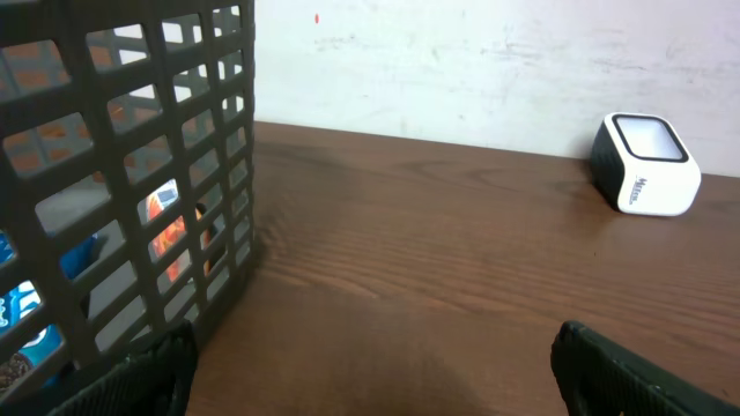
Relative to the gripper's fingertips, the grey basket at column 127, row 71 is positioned 9.2cm left, 5.7cm up and 7.9cm forward.
